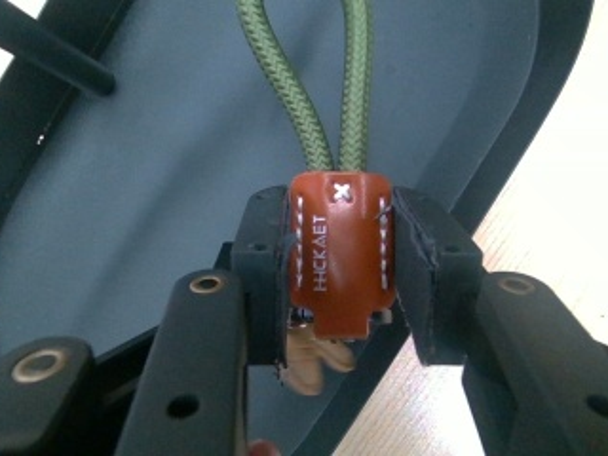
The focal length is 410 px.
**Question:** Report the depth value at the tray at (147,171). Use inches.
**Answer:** 6.5

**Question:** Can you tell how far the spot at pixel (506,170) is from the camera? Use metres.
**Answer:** 0.149

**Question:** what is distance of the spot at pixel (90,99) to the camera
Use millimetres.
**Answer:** 162

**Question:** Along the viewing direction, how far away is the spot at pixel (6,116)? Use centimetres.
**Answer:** 14.1

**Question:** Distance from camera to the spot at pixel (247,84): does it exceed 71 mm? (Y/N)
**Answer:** Y

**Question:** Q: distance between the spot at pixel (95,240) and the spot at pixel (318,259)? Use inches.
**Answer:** 4.3

